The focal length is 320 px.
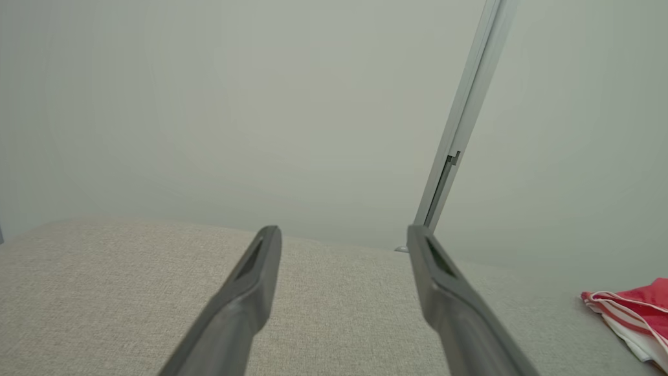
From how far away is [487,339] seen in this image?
61 millimetres

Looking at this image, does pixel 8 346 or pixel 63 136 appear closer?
pixel 8 346

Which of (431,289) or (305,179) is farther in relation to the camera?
(305,179)

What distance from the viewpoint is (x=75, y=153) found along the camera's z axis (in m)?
0.666

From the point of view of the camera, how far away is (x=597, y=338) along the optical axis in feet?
1.140

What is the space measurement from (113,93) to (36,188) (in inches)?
10.99

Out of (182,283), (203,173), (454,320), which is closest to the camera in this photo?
(454,320)

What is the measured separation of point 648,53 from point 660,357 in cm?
71.7

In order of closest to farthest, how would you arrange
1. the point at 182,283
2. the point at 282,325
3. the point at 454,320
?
the point at 454,320 < the point at 282,325 < the point at 182,283

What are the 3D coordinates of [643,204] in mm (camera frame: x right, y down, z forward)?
(859, 42, 801)

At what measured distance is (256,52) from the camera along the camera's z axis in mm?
634

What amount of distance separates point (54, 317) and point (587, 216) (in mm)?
1071

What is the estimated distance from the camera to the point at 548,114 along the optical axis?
28.11 inches

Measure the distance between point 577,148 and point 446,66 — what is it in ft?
1.324

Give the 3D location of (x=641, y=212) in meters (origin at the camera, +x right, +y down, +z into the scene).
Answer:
(0.862, 0.067, 0.810)

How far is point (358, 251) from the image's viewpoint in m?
0.464

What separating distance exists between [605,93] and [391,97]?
512mm

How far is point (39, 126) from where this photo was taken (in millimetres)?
644

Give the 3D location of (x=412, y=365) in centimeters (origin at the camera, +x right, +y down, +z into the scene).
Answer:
(6.9, 15.6, 26.1)

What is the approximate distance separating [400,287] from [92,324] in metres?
0.306

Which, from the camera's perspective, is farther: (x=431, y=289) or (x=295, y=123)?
(x=295, y=123)

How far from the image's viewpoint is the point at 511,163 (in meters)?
0.748

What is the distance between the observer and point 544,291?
1.449ft
